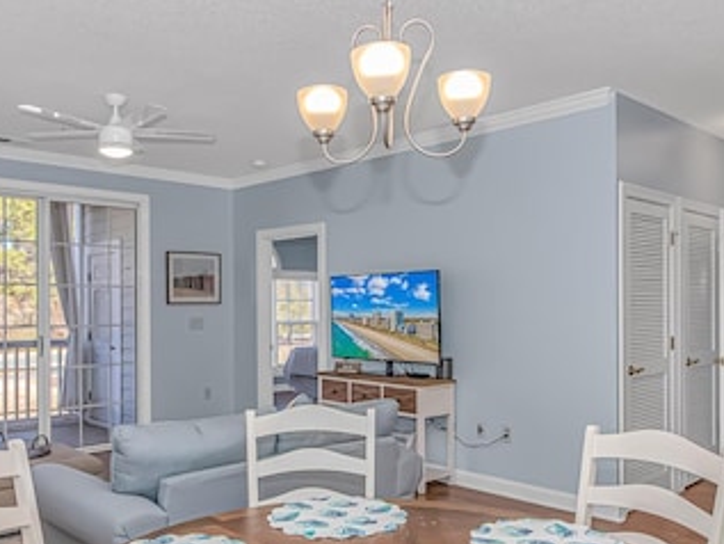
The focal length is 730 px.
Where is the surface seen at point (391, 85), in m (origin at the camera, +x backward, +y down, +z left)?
(-1.89, -0.47, -0.07)

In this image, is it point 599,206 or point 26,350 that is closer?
point 599,206

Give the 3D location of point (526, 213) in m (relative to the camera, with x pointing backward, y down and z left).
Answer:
(-4.79, -0.37, -1.06)

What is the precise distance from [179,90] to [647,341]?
3266 millimetres

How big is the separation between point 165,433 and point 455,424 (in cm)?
298

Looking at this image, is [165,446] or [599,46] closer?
[165,446]

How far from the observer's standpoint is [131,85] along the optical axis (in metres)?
4.11

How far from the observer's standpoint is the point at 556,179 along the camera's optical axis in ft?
15.2

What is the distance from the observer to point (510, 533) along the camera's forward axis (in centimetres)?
171

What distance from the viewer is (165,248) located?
6620mm

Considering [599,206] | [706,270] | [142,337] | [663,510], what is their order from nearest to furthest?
1. [663,510]
2. [599,206]
3. [706,270]
4. [142,337]

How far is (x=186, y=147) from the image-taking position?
5.68 m

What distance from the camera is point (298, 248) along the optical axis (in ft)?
29.4

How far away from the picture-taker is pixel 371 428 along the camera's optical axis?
7.44 feet

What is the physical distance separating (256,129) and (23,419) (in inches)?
121

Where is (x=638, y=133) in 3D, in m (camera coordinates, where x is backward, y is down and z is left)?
(-4.61, -0.85, -1.70)

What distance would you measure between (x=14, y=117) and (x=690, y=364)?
486cm

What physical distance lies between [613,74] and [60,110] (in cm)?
334

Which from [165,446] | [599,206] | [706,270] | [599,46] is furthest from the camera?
[706,270]

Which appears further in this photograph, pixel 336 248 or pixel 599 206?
pixel 336 248

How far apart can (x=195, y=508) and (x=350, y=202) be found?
385 cm

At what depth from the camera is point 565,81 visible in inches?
164

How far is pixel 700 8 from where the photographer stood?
320 cm
